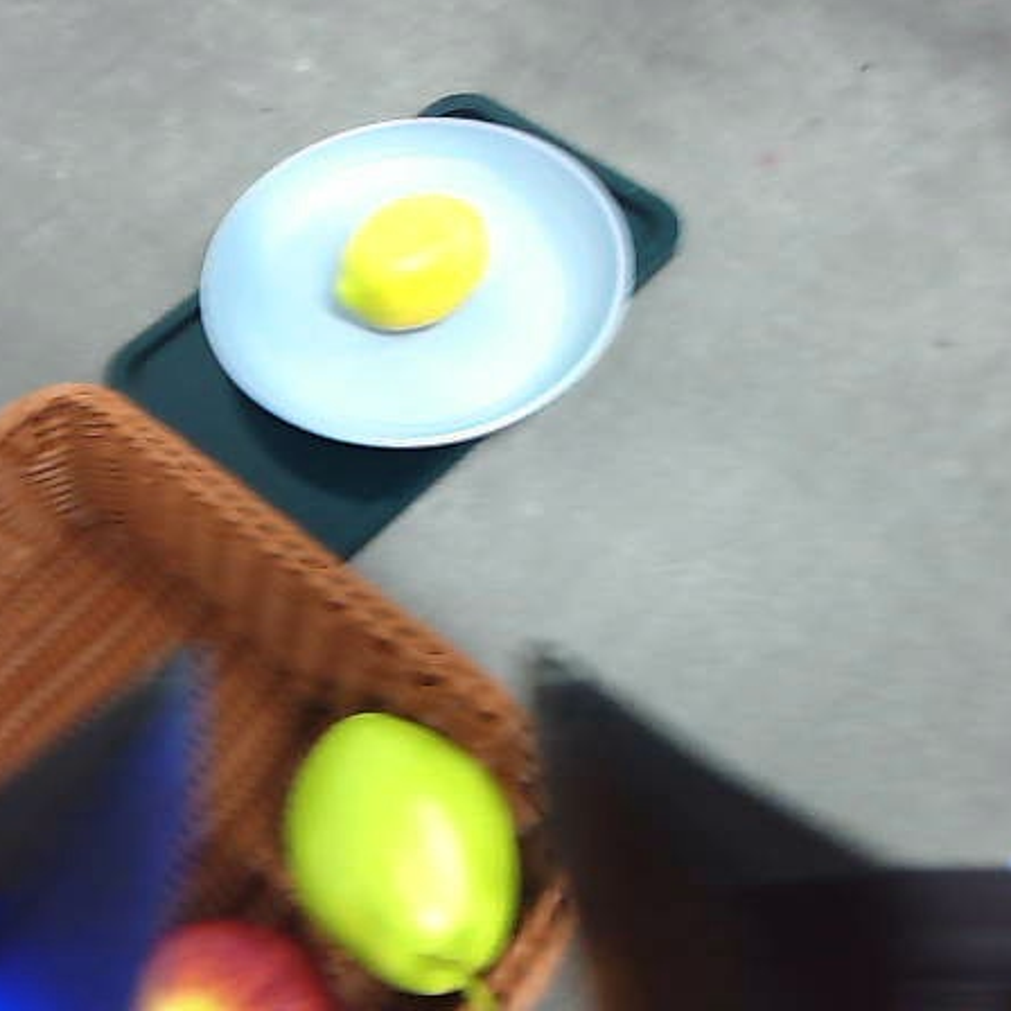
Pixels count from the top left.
Prompt: Find the lemon. Give the pixel, then the depth in millimetres. Answer "N/A" if you can't see it.
Response: (411, 260), 461 millimetres

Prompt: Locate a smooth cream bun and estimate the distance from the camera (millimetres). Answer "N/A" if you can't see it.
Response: N/A

